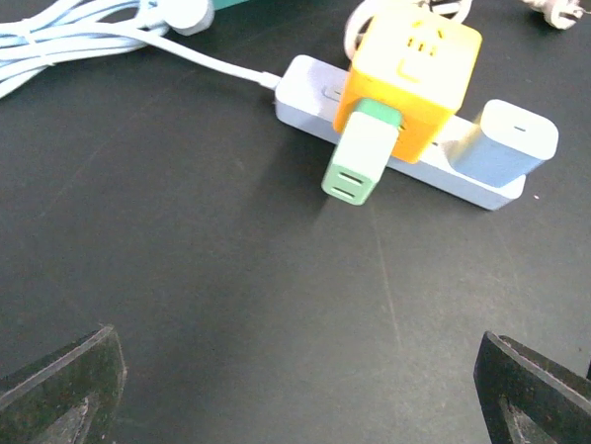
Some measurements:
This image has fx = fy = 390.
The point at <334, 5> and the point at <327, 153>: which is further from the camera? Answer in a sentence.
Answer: Comparing the point at <327, 153> and the point at <334, 5>, the more distant object is the point at <334, 5>.
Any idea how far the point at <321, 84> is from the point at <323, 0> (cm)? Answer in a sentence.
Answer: Measured point to point, the point at <321, 84> and the point at <323, 0> are 11.6 centimetres apart.
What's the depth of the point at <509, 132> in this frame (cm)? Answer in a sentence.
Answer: The camera sees the point at <509, 132> at a depth of 21.1 centimetres.
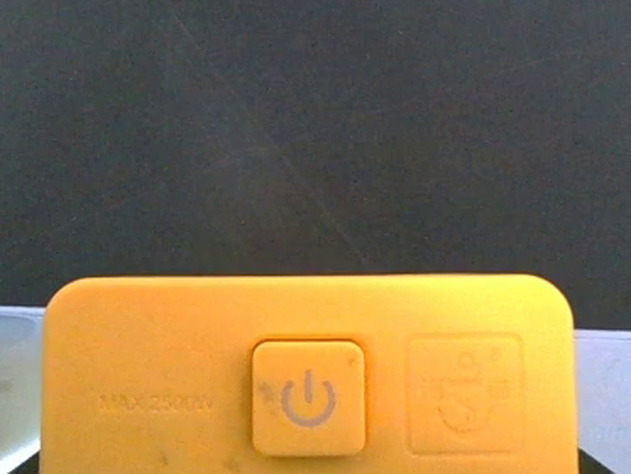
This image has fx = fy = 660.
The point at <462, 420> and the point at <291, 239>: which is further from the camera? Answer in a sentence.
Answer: Comparing the point at <291, 239> and the point at <462, 420>, the more distant object is the point at <291, 239>.
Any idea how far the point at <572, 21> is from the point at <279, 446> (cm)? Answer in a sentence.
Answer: Measured point to point, the point at <572, 21> and the point at <279, 446> are 14.5 centimetres apart.
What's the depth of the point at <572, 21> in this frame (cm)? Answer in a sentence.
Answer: The camera sees the point at <572, 21> at a depth of 17.0 centimetres.
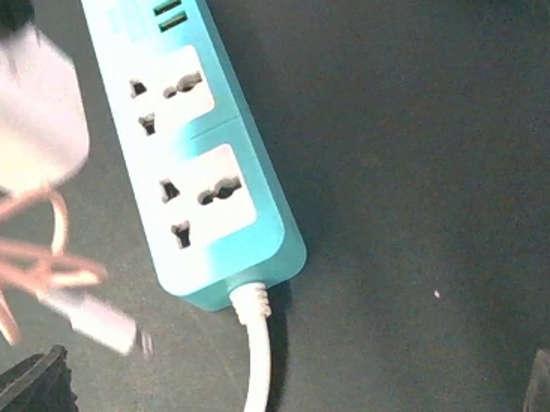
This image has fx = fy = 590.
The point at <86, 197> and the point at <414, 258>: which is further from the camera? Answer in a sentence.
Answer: Comparing the point at <414, 258> and the point at <86, 197>, the more distant object is the point at <86, 197>.
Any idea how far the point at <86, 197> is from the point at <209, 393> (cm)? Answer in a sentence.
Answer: Measured point to point, the point at <86, 197> and the point at <209, 393> are 10.4 centimetres apart.
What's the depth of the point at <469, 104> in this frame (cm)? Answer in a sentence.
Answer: The camera sees the point at <469, 104> at a depth of 22.8 centimetres.
